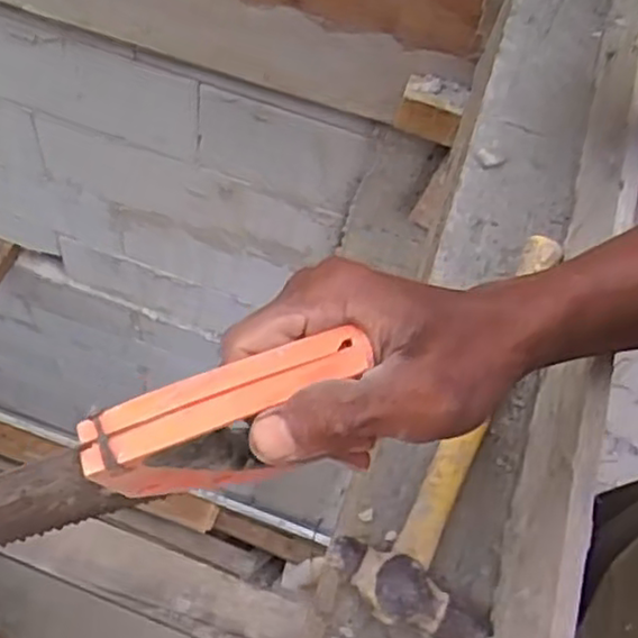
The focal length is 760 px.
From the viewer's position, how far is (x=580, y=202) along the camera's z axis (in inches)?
23.05

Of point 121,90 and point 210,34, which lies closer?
point 210,34

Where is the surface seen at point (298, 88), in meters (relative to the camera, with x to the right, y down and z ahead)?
(-0.030, -0.331, 1.070)

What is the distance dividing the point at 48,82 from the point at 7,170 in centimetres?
34.8

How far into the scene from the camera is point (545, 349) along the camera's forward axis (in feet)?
1.167

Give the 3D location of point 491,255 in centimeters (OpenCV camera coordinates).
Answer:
(13.2, -5.0, 60.7)

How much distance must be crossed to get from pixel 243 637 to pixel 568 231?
1.103 m

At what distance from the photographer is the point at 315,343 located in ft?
0.993

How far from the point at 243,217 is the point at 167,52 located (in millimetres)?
390

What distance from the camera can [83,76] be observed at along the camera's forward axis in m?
1.183

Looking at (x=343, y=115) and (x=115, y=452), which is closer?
(x=115, y=452)

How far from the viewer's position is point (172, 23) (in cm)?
101.5

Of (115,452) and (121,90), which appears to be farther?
(121,90)

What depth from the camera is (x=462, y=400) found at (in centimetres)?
29.6

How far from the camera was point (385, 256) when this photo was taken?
1427 mm

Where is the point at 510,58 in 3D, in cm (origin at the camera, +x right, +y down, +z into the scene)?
(17.5, -24.1, 71.0)

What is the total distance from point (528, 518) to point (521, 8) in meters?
0.502

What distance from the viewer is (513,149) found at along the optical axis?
0.653m

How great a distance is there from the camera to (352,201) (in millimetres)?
1267

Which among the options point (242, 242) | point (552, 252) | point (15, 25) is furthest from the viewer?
point (242, 242)

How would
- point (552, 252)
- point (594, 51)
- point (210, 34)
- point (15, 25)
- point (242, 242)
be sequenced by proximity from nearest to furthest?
point (552, 252), point (594, 51), point (210, 34), point (15, 25), point (242, 242)

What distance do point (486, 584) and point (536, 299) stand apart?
0.217 m

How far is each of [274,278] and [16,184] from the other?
58.3 centimetres
